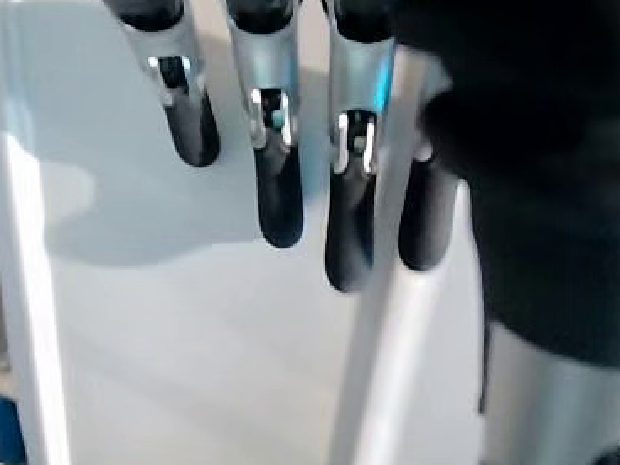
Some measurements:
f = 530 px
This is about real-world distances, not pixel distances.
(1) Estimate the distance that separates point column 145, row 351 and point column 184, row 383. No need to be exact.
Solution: About 2 cm.
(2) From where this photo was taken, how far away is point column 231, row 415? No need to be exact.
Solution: It's about 20 cm away.
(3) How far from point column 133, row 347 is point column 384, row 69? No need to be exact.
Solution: approx 15 cm
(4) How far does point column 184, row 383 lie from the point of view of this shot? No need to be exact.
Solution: The depth is 21 cm.
